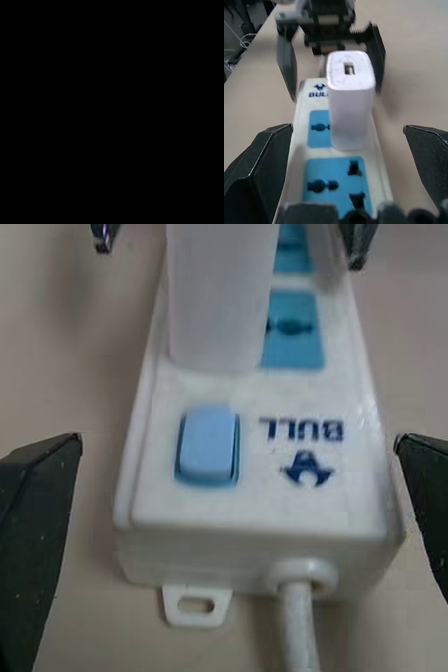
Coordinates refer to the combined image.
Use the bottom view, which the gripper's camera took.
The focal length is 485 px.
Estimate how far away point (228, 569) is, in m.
0.10
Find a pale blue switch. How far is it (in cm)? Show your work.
Pixel: (206, 446)
Edge pixels: (178, 443), (238, 447)
Apparent size = √((238 - 178)² + (447 - 443)²) = 60 px
Physical size ≈ 1.2 cm
Distance from the camera = focal length · physical size / apparent size = 485 · 1.2 / 60 = 9.7 cm
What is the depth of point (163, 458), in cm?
9.7
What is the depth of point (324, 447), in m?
0.10
